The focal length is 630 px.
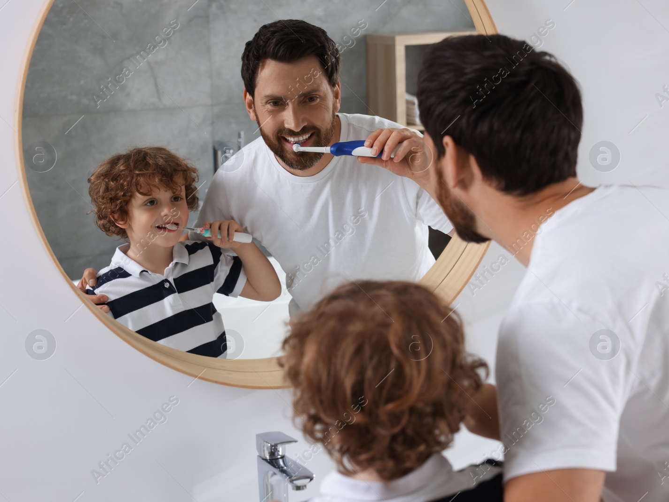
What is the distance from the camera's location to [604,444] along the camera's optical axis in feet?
1.54

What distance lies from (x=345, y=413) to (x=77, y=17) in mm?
1249

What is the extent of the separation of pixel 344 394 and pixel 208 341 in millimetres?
555

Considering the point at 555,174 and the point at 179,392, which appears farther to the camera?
the point at 179,392

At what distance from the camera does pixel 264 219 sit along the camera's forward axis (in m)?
1.01

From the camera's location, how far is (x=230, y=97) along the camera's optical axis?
156cm

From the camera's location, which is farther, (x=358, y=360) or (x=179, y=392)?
(x=179, y=392)

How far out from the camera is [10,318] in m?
0.63

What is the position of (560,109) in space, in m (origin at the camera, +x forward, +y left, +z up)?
(0.56, -0.20, 0.13)

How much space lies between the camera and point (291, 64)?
97 centimetres

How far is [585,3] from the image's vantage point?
3.05 feet

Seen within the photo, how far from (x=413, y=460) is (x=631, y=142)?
2.51 feet

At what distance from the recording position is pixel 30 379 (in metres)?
0.65

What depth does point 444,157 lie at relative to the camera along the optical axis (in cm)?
60

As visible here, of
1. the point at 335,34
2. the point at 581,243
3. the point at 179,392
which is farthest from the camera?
the point at 335,34

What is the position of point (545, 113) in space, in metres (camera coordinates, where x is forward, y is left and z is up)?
(0.56, -0.18, 0.12)

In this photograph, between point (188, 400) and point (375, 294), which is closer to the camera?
point (375, 294)

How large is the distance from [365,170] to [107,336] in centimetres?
53

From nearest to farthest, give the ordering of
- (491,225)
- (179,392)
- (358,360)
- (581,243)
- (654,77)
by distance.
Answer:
(358,360) → (581,243) → (491,225) → (179,392) → (654,77)

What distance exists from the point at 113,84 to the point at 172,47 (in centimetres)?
18

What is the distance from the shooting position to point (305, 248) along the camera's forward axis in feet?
3.45

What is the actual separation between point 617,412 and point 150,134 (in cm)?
127

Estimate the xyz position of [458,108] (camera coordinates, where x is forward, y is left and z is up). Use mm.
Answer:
(561, -109, 125)
